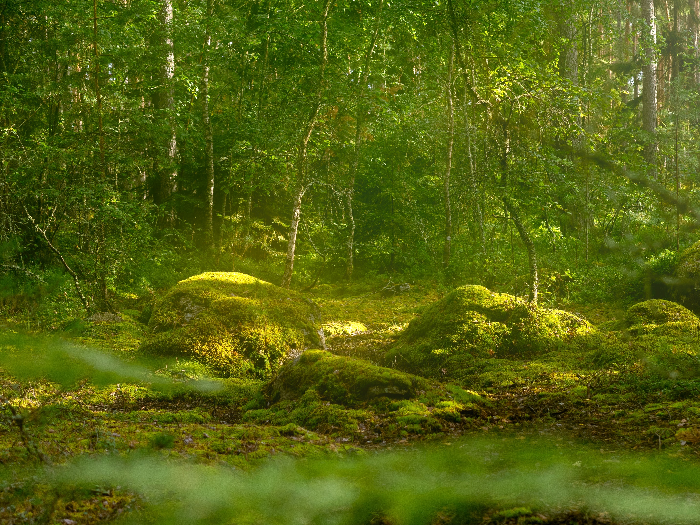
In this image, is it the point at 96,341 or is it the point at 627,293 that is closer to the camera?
the point at 96,341

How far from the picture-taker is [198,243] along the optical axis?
18.2 metres

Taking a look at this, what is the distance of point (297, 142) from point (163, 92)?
2.94m

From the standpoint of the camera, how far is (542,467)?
4.95ft

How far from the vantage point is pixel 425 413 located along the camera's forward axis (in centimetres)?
613

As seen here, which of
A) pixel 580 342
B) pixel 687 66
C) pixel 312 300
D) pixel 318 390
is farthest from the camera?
pixel 687 66

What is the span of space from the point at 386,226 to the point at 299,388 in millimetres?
11835

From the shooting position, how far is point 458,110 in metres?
15.9

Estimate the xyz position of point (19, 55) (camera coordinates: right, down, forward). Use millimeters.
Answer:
(-6400, -4061, 15978)

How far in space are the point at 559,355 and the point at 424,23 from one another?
8.54 meters

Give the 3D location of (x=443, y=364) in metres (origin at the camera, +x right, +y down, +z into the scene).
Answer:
(1.02, 1.10, 8.39)

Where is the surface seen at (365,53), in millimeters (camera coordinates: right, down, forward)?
(384, -4690, 17507)

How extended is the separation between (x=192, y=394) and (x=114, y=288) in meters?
6.62

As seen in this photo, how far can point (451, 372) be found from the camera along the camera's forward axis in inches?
321

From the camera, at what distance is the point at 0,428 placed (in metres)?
5.40

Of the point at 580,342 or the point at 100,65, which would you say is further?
the point at 100,65

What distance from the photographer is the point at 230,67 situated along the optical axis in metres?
18.9

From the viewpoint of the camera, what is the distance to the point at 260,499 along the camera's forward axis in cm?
119

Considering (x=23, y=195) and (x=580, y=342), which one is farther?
(x=23, y=195)

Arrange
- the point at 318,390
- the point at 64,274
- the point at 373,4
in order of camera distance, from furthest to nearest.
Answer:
the point at 373,4, the point at 64,274, the point at 318,390

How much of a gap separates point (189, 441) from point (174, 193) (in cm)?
1362

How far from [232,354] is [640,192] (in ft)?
22.2

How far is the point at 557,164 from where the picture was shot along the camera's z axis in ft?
37.8
